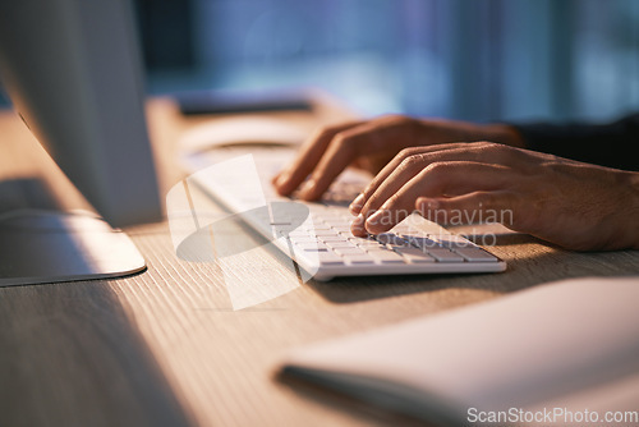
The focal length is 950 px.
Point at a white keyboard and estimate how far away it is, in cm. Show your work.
Position in the image: (332, 226)
Edge pixels: (189, 178), (501, 270)
Apparent size = √((501 - 189)² + (270 - 178)²) = 325 px
Real size ≈ 20.2 cm
Distance from the camera = focal length × real size / apparent size = 950 × 20.2 / 325 = 59.0 cm
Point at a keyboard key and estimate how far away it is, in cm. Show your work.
Position in the image: (476, 255)
Edge pixels: (455, 249), (499, 260)
Apparent size = √((499 - 455)² + (260 - 249)²) = 45 px
Real size ≈ 2.7 cm
Distance from the camera = focal length × real size / apparent size = 950 × 2.7 / 45 = 57.0 cm
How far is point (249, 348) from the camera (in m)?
0.48
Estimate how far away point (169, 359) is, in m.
0.47
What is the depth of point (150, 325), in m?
0.51
